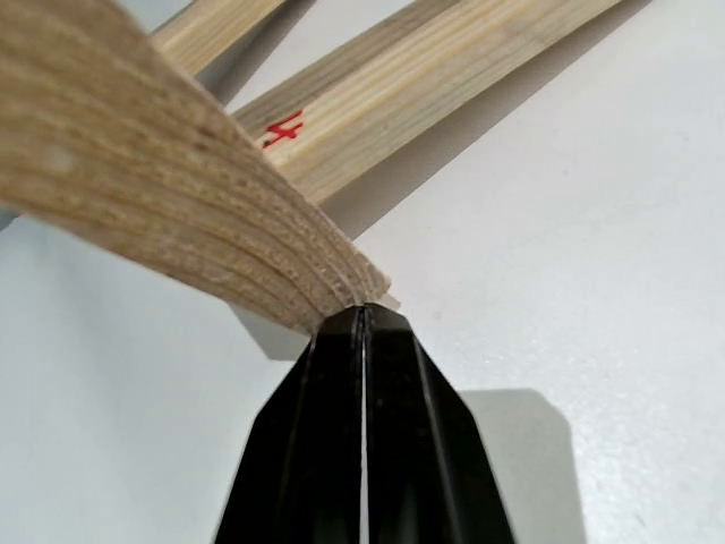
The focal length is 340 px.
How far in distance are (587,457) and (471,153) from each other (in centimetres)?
11.3

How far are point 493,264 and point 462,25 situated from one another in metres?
0.084

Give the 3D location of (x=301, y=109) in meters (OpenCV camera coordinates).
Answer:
(-0.021, -0.063, 0.119)

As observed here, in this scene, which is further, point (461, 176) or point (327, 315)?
point (461, 176)

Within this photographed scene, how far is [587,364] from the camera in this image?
0.096m

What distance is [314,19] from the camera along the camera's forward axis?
9.58 inches

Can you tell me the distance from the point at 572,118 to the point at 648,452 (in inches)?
4.58

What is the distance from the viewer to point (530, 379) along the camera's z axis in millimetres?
99

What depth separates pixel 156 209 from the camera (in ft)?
0.219

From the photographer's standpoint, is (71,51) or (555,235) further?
(555,235)

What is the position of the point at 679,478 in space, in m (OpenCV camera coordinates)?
(0.075, 0.044, 0.080)

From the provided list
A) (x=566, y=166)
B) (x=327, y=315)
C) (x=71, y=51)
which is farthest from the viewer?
(x=566, y=166)

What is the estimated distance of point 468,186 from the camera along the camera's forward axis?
135mm

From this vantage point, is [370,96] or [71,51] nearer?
[71,51]

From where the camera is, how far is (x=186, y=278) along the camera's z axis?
0.247 feet

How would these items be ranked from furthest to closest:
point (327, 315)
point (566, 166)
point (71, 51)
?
1. point (566, 166)
2. point (327, 315)
3. point (71, 51)

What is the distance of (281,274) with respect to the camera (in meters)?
0.086

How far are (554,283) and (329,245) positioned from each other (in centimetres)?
7.2

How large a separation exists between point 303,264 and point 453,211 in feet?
0.235

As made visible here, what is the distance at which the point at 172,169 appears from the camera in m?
0.066

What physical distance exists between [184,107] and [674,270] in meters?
0.130

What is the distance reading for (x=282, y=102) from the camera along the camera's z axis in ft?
0.412

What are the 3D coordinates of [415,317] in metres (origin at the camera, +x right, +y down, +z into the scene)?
(0.018, 0.009, 0.119)
